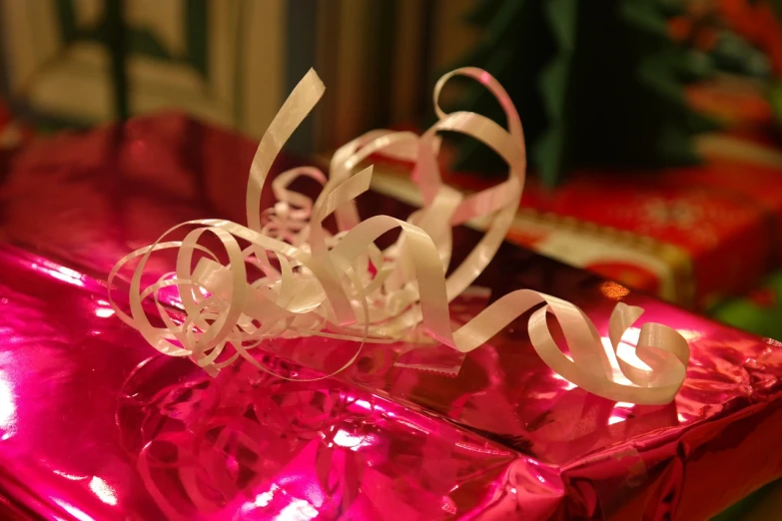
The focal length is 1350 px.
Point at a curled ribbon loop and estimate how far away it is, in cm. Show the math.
Position in the image: (377, 275)
Edges: (121, 260), (680, 335)
Size in the image = sqrt((680 - 121)^2 + (335 - 260)^2) = 564 px
Physical size: about 16.0 cm
Distance from the camera = focal length * physical size / size in the image = 1350 * 16.0 / 564 = 38.3 cm
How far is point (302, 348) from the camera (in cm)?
38.9
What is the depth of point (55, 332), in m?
0.39
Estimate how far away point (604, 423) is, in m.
0.36
